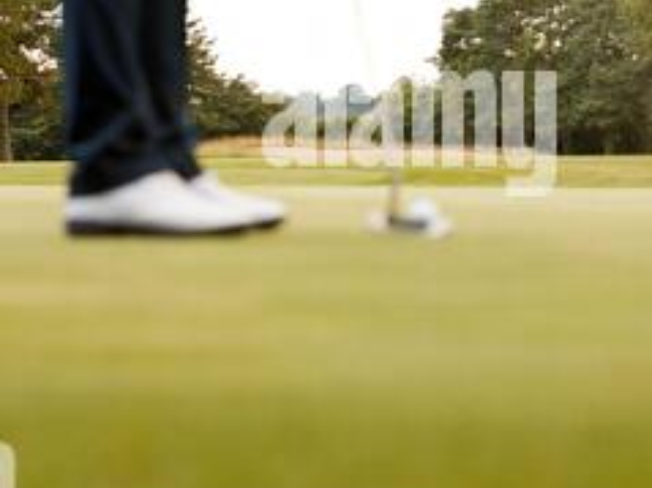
(1) The white golf shoe near (151, 211), length end to end? I need it in feet. Leave out the unit.
Solution: 0.8
(2) What's the distance from my viewpoint to the shoe sole near (145, 230)? I need it in feet. Leave out the unit.
Solution: 9.9
(3) I'd like the real length of the shoe sole near (145, 230), please. I need it in feet. Leave out the unit.
Solution: 0.8
